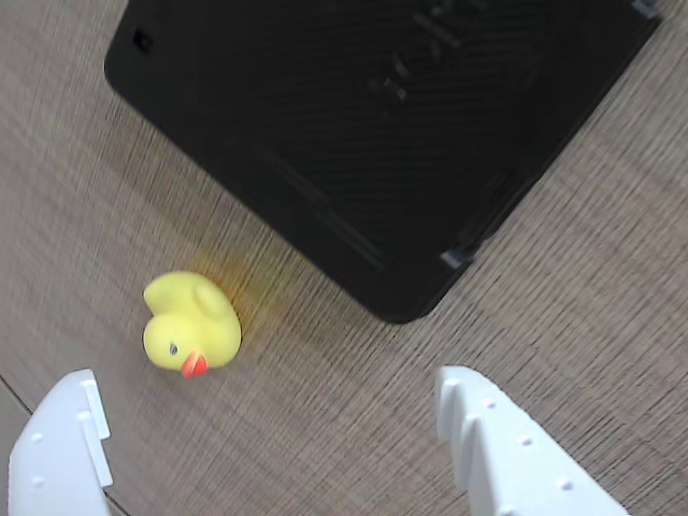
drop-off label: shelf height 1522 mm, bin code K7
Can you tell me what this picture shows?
A yellow toy duck with a red-orange beak sits on a brownish-grey wood-grain surface near a large black plastic object, with white gripper fingers at the bottom edge.
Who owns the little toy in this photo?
I can't tell who owns it from a photo.
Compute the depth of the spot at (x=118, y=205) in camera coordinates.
0.175 m
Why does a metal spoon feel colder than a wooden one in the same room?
Metal conducts heat away from your hand faster than wood does, so it feels colder.
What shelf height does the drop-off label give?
The label gives a shelf height of 1522 mm.
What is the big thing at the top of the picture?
It's a flat, black plastic object with rounded corners and a ridged surface.
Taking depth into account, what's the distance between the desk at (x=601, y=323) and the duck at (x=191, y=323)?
0.116 m
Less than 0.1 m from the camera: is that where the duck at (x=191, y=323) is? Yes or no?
no
